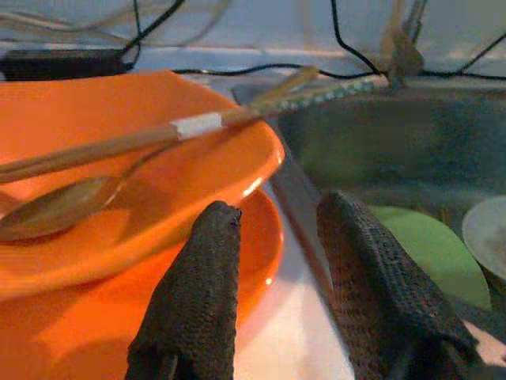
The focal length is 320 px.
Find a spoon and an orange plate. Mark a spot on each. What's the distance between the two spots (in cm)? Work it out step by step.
Spoon: pixel (57, 210), depth ≈ 16.3 cm
Orange plate: pixel (71, 332), depth ≈ 13.0 cm
Gap in the image plane ≈ 5.5 cm
Depth gap = 16.3 - 13.0 = 3.3 cm
Total distance = √(gap in the image plane² + depth gap²) = √(5.5² + 3.3²) = 6.4 cm
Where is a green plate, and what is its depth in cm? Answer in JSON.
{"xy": [428, 241], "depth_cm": 45.0}
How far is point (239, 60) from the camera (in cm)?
46.5
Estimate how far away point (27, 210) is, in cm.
16.3
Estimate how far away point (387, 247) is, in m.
0.070
